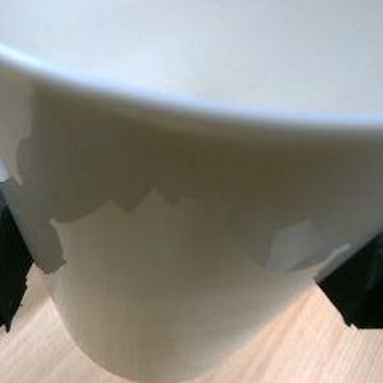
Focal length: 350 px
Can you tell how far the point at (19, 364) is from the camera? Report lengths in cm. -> 18.7 centimeters
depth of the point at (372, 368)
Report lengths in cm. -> 23.3 centimeters
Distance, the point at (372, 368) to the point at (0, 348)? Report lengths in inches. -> 9.0 inches
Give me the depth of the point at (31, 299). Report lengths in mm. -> 213 millimeters
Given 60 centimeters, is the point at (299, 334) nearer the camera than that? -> yes
